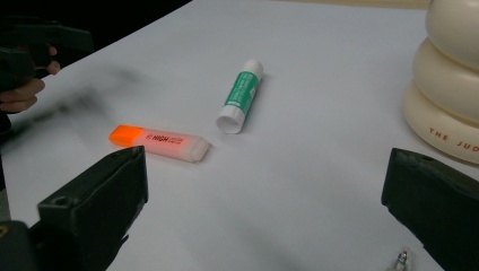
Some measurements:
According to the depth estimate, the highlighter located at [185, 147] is 22.1 centimetres from the camera.
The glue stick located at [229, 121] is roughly 2.2 centimetres across.
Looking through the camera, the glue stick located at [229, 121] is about 22.7 centimetres away.
